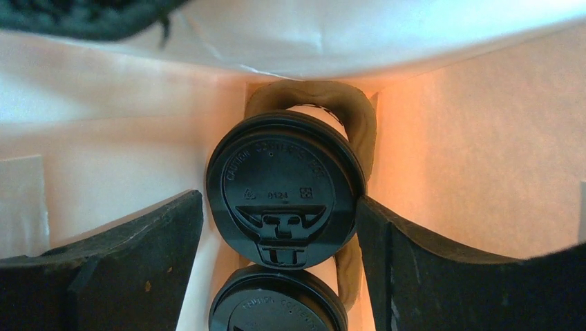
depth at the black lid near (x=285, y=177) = 0.139 m
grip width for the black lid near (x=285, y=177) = 0.072 m
